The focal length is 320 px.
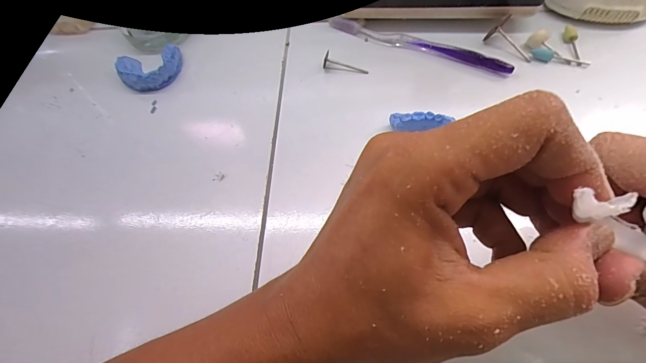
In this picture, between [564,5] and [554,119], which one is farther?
[564,5]

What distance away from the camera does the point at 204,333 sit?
0.148 meters

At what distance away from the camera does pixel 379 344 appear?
0.118 meters

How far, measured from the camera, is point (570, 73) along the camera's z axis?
0.293 m

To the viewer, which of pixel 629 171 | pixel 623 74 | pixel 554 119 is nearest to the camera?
pixel 554 119

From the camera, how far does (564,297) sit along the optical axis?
104 millimetres

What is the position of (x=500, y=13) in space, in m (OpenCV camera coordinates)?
(0.171, -0.161, 0.308)

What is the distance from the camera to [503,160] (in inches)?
4.14

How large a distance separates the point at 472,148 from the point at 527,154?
18mm

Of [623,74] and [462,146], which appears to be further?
[623,74]

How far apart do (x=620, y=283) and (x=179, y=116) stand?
27.48 inches

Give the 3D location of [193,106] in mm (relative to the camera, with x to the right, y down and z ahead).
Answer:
(-280, -163, 691)

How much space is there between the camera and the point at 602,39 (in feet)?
1.019

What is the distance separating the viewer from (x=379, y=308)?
11.5 centimetres

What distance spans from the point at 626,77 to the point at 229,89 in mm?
709

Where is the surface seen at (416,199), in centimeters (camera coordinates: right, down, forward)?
(3.2, 0.6, 10.8)

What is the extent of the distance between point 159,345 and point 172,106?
588 mm

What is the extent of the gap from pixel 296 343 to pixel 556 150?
0.385 ft

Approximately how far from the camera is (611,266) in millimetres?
116

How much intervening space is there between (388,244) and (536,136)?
0.192 ft

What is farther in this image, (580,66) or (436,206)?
(580,66)

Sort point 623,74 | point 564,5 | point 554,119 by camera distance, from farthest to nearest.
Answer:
1. point 564,5
2. point 623,74
3. point 554,119

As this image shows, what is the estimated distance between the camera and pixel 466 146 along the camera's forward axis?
10.5 cm
